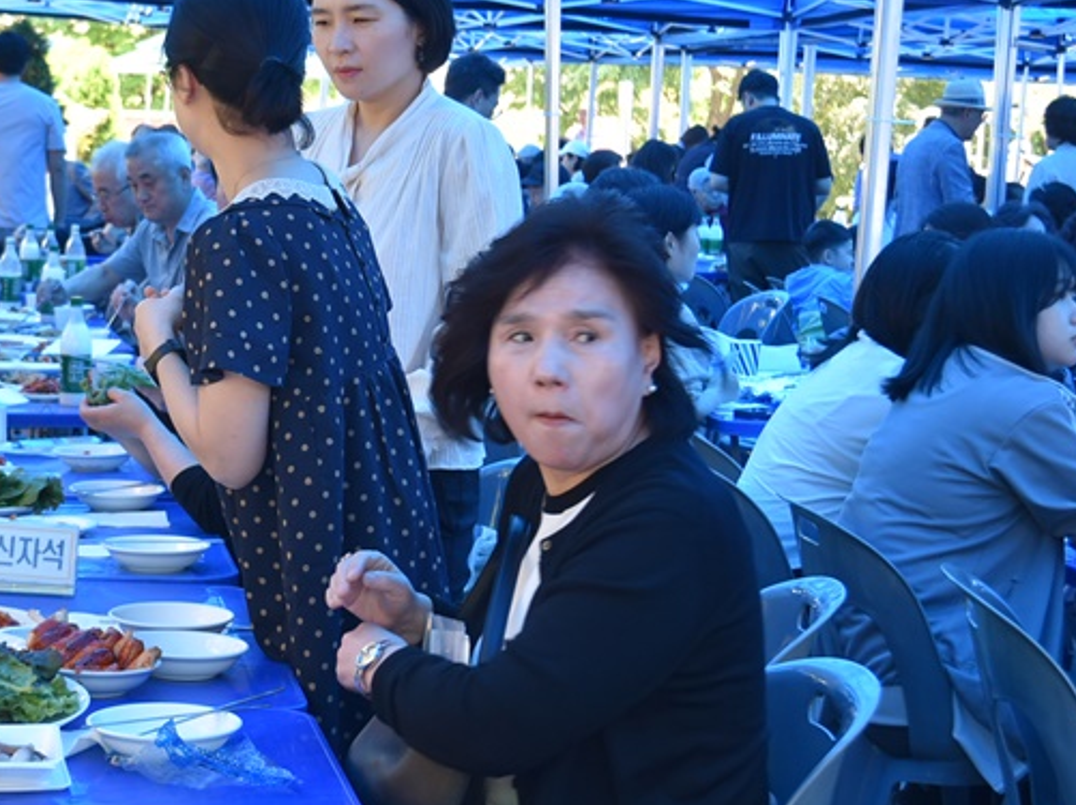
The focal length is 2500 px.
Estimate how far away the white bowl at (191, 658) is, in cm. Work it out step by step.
Edge pixels: (145, 644), (248, 647)
Physical size ≈ 12.6 cm
Apparent size = √((248 − 145)² + (647 − 644)²) = 103 px
Distance = focal length × physical size ÷ apparent size = 2500 × 12.6 ÷ 103 = 305.8 cm
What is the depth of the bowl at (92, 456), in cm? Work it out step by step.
Edge pixels: (58, 458), (127, 453)
Physical size ≈ 12.8 cm
Apparent size = √((127 − 58)² + (458 − 453)²) = 69 px
Distance = focal length × physical size ÷ apparent size = 2500 × 12.8 ÷ 69 = 463.8 cm
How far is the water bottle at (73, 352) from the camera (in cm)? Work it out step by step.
Edge pixels: (72, 308), (78, 395)
Physical size ≈ 20.0 cm
Apparent size = √((78 − 72)² + (395 − 308)²) = 87 px
Distance = focal length × physical size ÷ apparent size = 2500 × 20.0 ÷ 87 = 574.7 cm
